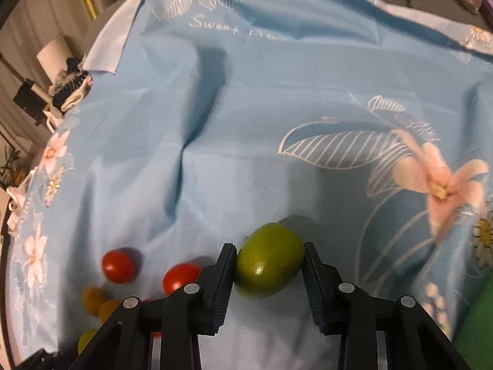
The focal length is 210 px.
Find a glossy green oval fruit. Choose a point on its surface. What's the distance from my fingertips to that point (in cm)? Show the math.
Where the fingertips would meet: pixel (271, 252), depth ~ 12.9 cm
Glossy green oval fruit: pixel (269, 261), depth ~ 9.5 cm
Ahead = object depth - fingertip depth = 9.5 - 12.9 = -3.4 cm
Right of the fingertips ~ -0.2 cm
Down from the fingertips ~ -0.5 cm
Straight-line distance = sqrt(ahead**2 + right**2 + down**2) = sqrt((-3.4)**2 + (-0.2)**2 + (-0.5)**2) = 3.4 cm
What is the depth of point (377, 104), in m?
0.187
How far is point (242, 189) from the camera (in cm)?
14.3
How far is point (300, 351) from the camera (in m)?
0.103
